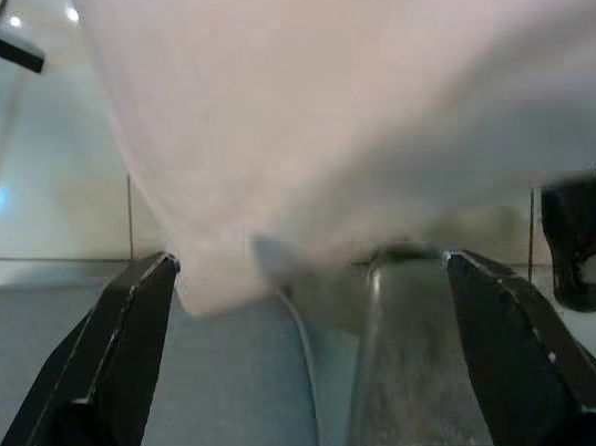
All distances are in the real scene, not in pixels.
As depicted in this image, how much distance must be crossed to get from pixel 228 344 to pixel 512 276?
10.81 inches

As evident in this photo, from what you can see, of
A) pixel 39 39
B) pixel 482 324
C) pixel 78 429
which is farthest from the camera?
pixel 39 39

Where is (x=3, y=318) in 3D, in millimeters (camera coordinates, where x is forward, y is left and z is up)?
(359, 241, -78)

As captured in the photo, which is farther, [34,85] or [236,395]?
[34,85]

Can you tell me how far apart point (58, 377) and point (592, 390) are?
0.08 meters

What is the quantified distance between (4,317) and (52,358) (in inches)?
13.95

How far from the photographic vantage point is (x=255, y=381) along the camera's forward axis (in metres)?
0.33

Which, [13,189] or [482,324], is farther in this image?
[13,189]

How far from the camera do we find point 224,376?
33.1cm

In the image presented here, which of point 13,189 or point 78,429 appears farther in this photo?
point 13,189

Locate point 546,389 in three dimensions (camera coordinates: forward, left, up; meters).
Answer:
(0.073, -0.040, -0.027)

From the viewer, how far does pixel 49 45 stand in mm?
774

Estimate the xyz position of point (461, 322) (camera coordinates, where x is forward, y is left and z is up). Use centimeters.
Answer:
(10.6, -3.8, -2.3)

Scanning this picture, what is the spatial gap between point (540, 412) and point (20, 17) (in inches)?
37.85

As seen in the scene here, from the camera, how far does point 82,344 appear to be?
0.241 ft

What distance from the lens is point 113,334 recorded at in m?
0.07

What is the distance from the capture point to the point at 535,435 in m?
0.08

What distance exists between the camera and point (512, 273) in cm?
9.2

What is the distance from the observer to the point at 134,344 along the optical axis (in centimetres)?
8.0

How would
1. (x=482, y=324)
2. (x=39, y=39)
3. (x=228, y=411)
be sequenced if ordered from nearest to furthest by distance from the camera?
(x=482, y=324)
(x=228, y=411)
(x=39, y=39)

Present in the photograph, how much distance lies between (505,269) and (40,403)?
0.09 meters

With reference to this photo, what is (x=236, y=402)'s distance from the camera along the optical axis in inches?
12.94

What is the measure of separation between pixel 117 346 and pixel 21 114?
2.922ft
